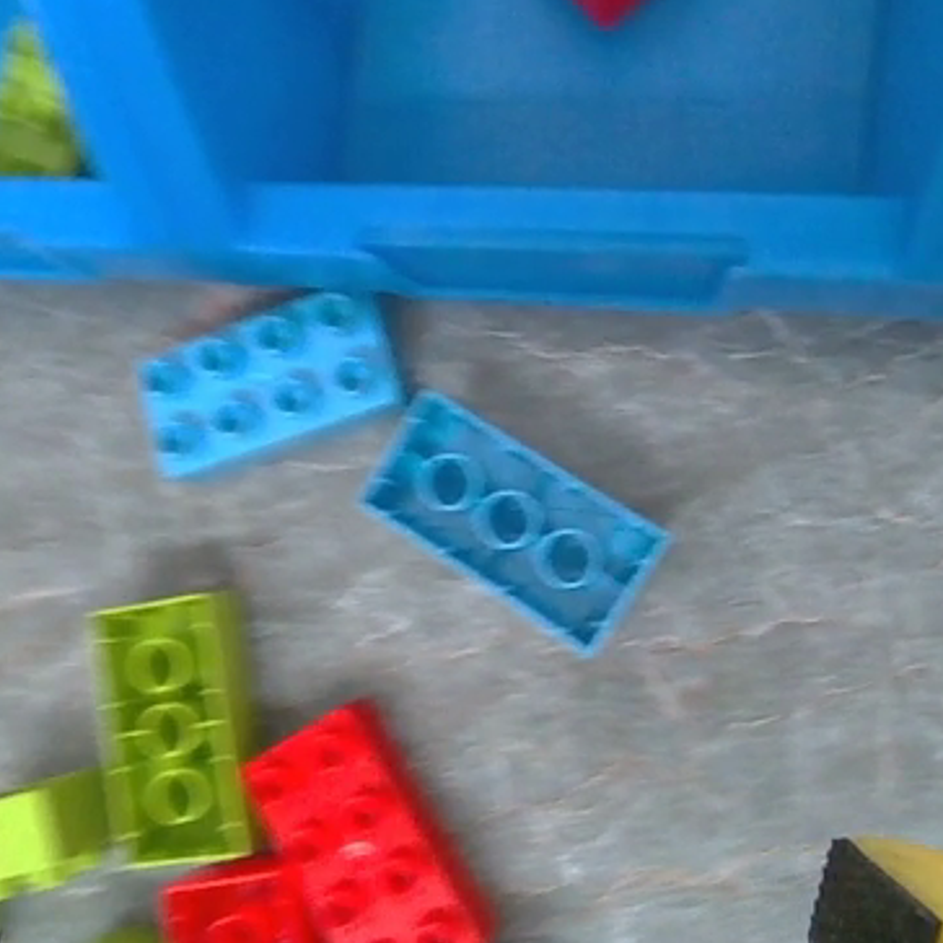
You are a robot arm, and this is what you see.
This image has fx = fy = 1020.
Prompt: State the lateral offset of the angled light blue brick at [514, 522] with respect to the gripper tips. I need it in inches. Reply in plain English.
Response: To line the gripper up with the angled light blue brick at [514, 522], it needs to move 1.0 inches to the right.

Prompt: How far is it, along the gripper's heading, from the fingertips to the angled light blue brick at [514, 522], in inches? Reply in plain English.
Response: Counting only the direction the gripper points, the angled light blue brick at [514, 522] is ahead of the jaw tips by 5.5 inches.

